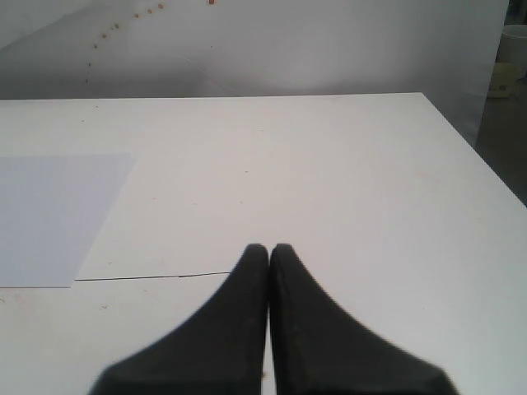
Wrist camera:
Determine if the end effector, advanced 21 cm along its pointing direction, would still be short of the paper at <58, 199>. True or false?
True.

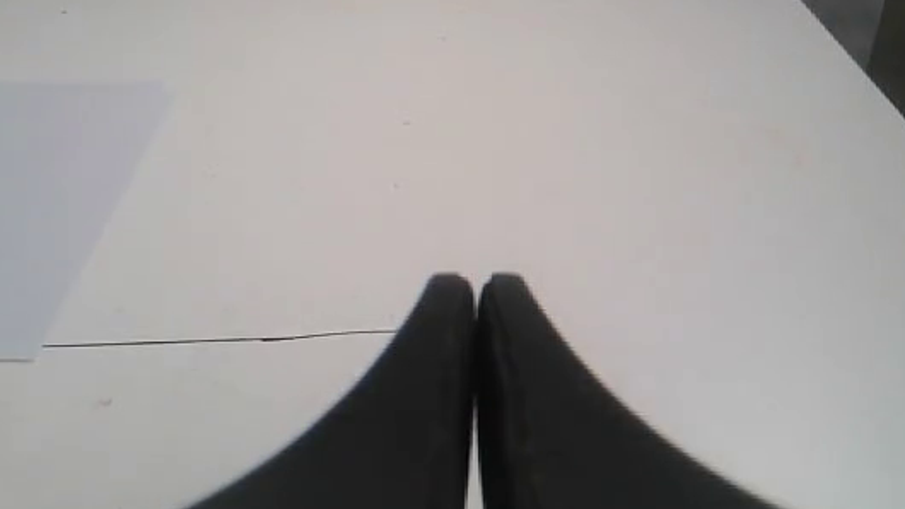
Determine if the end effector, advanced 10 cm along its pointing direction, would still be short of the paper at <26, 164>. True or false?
True.

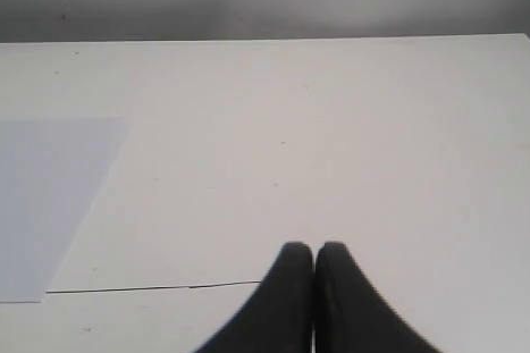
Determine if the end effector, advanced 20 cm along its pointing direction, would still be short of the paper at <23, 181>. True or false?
True.

